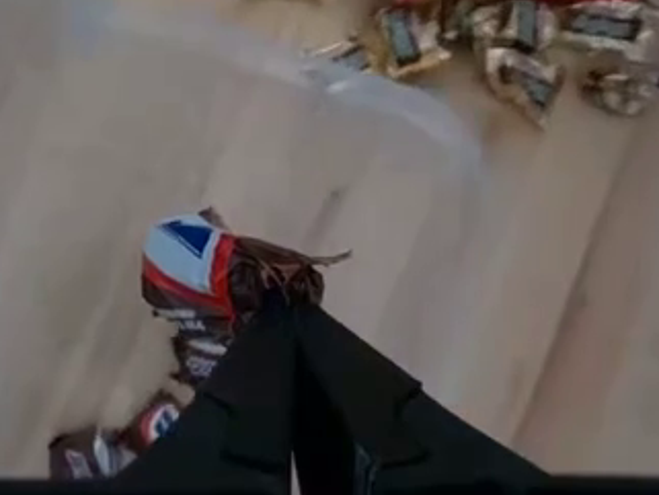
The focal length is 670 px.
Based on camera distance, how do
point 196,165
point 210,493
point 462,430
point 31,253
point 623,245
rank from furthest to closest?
point 623,245 → point 196,165 → point 31,253 → point 462,430 → point 210,493

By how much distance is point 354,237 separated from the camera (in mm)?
360

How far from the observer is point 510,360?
382 millimetres

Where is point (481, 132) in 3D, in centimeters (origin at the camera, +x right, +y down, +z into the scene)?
(8.1, -6.4, 38.3)

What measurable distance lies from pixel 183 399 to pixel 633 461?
0.822ft

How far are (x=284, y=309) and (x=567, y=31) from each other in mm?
343

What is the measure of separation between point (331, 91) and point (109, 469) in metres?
0.221

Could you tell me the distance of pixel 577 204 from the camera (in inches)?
15.66

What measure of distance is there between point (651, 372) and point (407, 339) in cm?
14.4

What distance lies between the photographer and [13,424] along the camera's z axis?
1.009 feet

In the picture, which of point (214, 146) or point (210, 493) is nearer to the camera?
point (210, 493)

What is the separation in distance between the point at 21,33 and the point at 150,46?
0.218 feet

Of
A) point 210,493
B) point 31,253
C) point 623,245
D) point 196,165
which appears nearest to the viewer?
point 210,493

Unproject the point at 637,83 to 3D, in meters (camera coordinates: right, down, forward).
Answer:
(0.167, -0.091, 0.395)

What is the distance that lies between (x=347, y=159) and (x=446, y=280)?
0.084 m

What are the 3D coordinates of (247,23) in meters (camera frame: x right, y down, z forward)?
(-0.044, -0.119, 0.348)

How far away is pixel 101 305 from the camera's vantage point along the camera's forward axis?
322mm

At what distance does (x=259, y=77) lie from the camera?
349mm

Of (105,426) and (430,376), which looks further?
(430,376)

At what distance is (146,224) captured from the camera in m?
0.329

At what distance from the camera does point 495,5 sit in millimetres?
374

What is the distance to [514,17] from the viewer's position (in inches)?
14.80

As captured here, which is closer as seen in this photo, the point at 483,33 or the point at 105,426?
the point at 105,426
